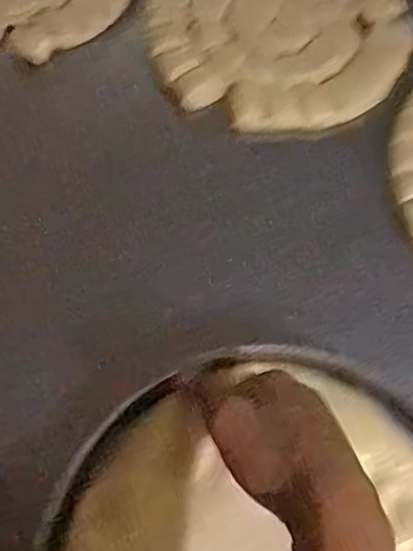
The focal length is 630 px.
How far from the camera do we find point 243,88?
0.66m

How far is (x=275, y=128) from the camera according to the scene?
0.65 meters

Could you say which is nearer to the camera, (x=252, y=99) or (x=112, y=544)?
(x=112, y=544)

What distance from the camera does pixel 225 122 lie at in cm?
64.7

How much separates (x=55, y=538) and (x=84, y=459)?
54 millimetres

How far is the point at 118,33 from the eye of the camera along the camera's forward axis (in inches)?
27.37

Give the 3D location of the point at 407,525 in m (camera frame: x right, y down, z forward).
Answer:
(0.144, 0.178, 0.455)

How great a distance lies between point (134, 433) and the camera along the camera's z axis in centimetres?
47.9

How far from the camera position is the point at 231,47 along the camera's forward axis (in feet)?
2.25

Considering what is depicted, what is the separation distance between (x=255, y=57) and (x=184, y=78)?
0.09 metres

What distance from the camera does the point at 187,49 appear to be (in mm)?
680

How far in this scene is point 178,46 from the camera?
26.71 inches

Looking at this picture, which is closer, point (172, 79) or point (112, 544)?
point (112, 544)

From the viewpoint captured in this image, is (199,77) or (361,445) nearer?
(361,445)

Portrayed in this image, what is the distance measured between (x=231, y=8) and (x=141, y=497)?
531 mm

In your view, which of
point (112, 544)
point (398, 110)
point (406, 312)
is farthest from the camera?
point (398, 110)

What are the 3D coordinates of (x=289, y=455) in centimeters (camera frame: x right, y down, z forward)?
(4.3, 9.3, 32.9)

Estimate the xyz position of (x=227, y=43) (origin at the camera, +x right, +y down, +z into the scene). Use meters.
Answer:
(0.024, -0.261, 0.687)

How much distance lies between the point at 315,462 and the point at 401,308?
0.27 m

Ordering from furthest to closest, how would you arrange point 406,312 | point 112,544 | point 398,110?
point 398,110 > point 406,312 > point 112,544

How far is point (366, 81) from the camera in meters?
0.67

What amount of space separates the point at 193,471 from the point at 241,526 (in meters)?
0.05

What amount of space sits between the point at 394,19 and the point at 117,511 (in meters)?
0.60
